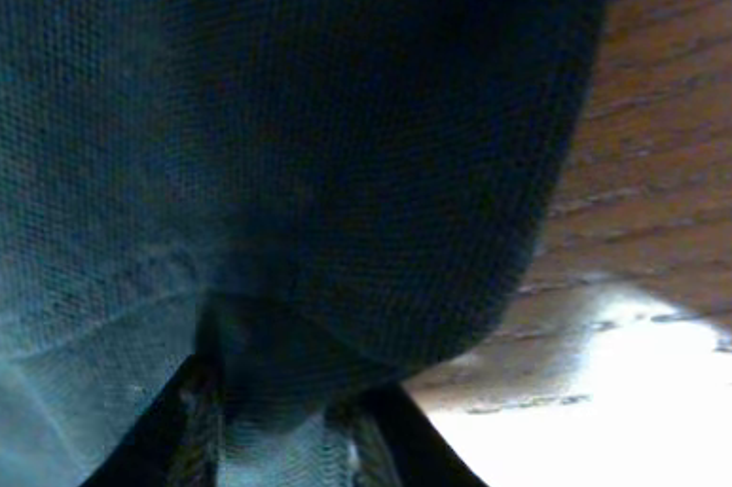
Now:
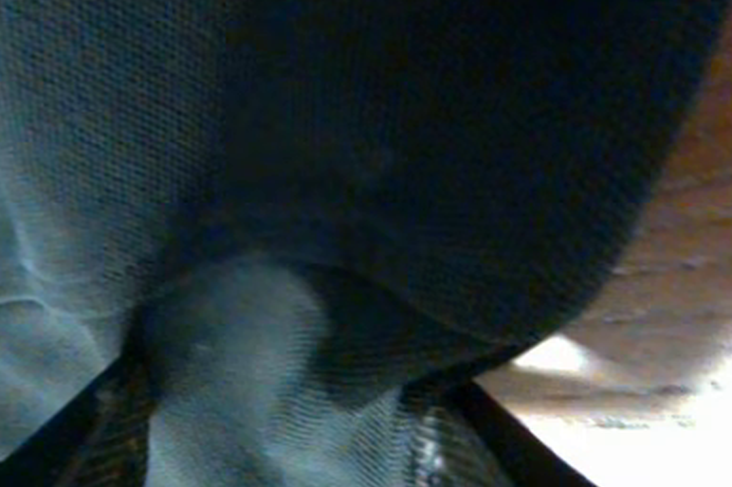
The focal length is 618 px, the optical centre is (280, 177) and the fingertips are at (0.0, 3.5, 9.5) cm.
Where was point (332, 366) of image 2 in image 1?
[263, 395]
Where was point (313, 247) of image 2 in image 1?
[240, 279]
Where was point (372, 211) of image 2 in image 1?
[294, 244]
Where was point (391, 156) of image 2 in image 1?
[310, 191]
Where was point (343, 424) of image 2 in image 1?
[273, 447]
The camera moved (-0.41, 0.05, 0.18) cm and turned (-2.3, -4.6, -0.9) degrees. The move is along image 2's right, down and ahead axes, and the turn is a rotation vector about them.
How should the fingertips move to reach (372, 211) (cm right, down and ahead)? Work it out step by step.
Match in image 1: (294, 244)
Lens distortion: small
With the camera's turn undone = (294, 244) rotated by (2.3, 4.6, 0.9) degrees = (343, 220)
Parallax in x = 343 - 372 = -29 px
Pixels from centre = 343 - 280 = 63 px
Depth = (focal length * move right - pixels from centre * move ahead) / parallax = (618 * (-0.41) - 63 * 0.18) / (-29) = (-253.38 - 11.34) / (-29) = -264.72 / (-29) = 9.1 cm
Right of the camera = (x - centre x) * depth / focal length = (372 - 280) * 9.1 / 618 = 1.4 cm
Down from the camera = (y - centre y) * depth / focal length = (211 - 177) * 9.1 / 618 = 0.5 cm
From the fingertips = (right, down, depth) - fingertips = (1.4, 0.5, 9.1) - (0.0, 3.5, 9.5) = (1.4, -3.0, -0.4) cm
Would the fingertips close on that exact spot? no
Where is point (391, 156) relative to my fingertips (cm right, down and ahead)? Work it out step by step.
Match in image 1: (310, 191)
Lens distortion: small
With the camera's turn undone = (310, 191) rotated by (2.3, 4.6, 0.9) degrees = (360, 167)
Parallax in x = 360 - 391 = -31 px
Pixels from centre = 360 - 280 = 80 px
Depth = (focal length * move right - pixels from centre * move ahead) / parallax = (618 * (-0.41) - 80 * 0.18) / (-31) = (-253.38 - 14.4) / (-31) = -267.78 / (-31) = 8.6 cm
Right of the camera = (x - centre x) * depth / focal length = (391 - 280) * 8.6 / 618 = 1.5 cm
Down from the camera = (y - centre y) * depth / focal length = (156 - 177) * 8.6 / 618 = -0.3 cm
From the fingertips = (right, down, depth) - fingertips = (1.5, -0.3, 8.6) - (0.0, 3.5, 9.5) = (1.5, -3.8, -0.9) cm
Would the fingertips close on that exact spot? no
